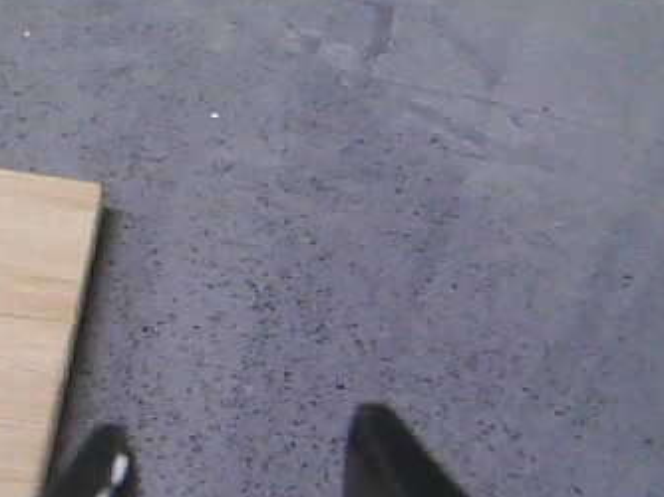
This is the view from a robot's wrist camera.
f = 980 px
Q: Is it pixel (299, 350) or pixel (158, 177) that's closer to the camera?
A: pixel (299, 350)
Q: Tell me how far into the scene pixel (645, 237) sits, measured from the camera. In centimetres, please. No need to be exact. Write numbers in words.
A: forty-nine centimetres
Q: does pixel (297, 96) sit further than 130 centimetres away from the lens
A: no
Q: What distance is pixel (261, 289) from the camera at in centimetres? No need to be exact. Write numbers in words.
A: forty centimetres
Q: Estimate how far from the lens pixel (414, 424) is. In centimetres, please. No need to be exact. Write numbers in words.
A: thirty-six centimetres
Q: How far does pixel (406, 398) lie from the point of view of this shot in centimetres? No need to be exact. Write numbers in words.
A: thirty-seven centimetres
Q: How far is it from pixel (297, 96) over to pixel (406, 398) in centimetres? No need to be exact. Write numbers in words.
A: twenty-one centimetres
